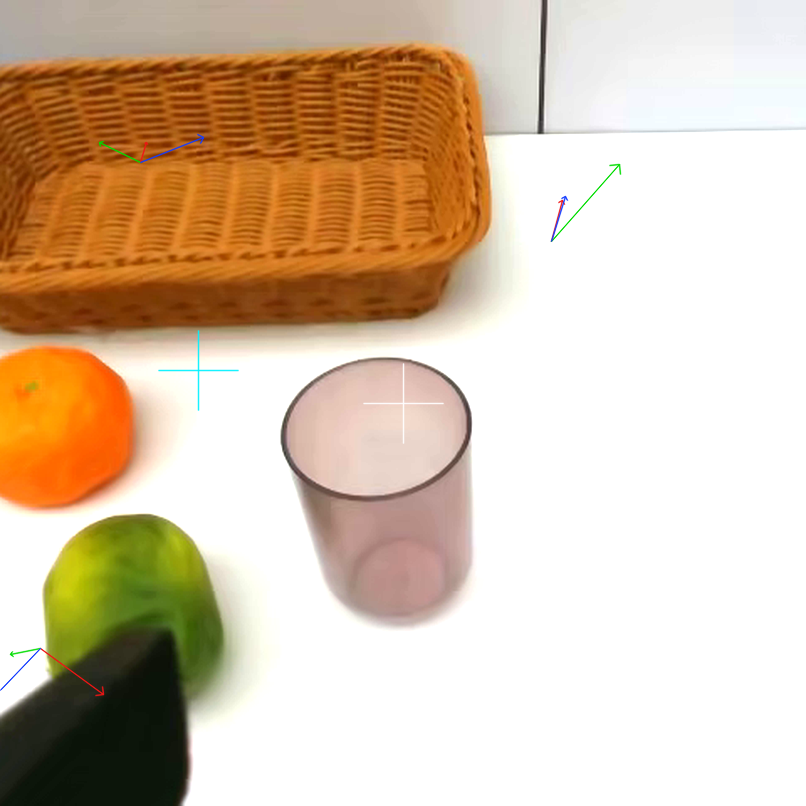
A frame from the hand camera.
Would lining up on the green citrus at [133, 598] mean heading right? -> No.
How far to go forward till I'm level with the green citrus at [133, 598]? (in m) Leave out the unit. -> 0.215
